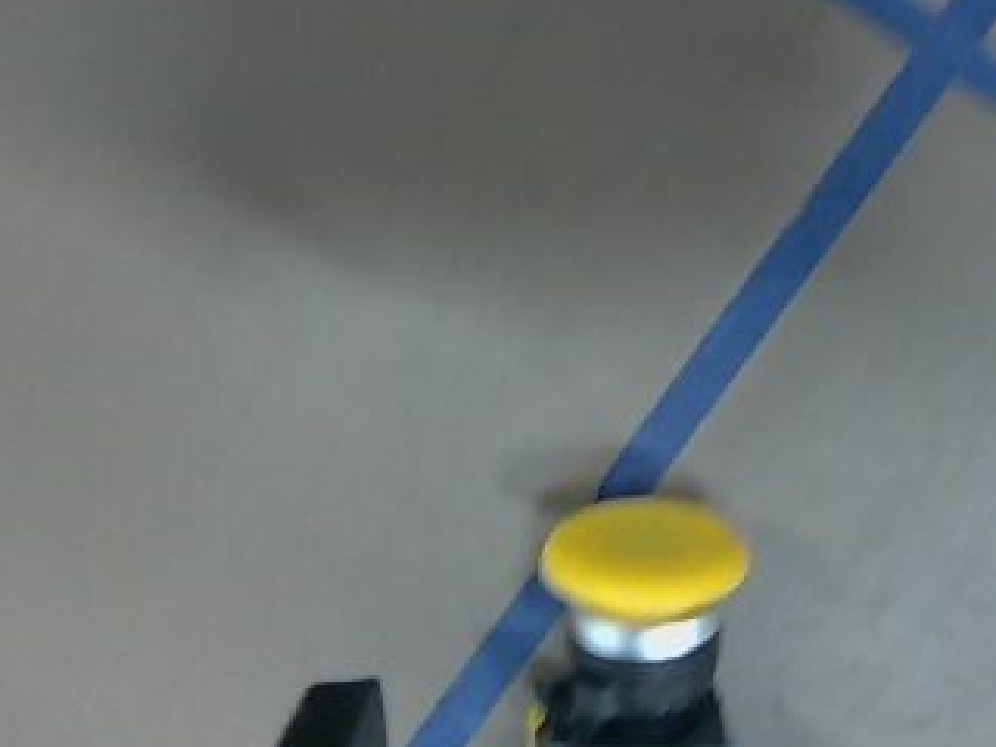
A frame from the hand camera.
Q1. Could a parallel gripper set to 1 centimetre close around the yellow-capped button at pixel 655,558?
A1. No

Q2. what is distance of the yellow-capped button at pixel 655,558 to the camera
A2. 27.1 centimetres

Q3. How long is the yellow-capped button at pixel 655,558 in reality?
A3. 3.9 centimetres

